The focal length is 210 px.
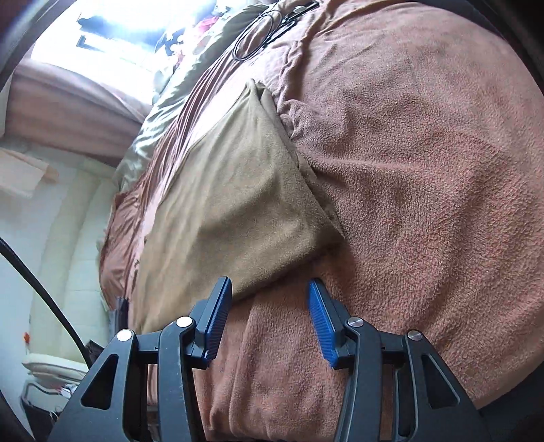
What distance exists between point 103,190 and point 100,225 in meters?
0.386

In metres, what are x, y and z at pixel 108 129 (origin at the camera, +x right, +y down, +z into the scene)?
(-1.299, -0.808, 1.211)

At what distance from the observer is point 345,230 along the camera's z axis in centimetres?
13.2

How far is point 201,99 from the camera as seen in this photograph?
0.594 m

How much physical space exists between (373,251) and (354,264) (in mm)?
14

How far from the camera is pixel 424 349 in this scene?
5.8 cm

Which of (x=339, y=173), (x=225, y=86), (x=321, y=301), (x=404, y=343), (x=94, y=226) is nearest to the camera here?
(x=404, y=343)

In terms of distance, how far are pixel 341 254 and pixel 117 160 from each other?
2006mm

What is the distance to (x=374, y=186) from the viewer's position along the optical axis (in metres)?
0.124

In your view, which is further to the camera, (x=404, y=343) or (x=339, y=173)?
(x=339, y=173)

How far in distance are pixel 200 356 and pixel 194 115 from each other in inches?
26.98

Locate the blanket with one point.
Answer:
[424,169]

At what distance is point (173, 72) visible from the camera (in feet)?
3.945

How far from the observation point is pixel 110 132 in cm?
124.1

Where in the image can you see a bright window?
(101, 37)

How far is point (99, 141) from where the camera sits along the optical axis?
125.6 centimetres

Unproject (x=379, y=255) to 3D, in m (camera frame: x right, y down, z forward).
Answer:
(0.063, 0.015, 0.114)

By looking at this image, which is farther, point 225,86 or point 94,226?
point 94,226

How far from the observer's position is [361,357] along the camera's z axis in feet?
0.200
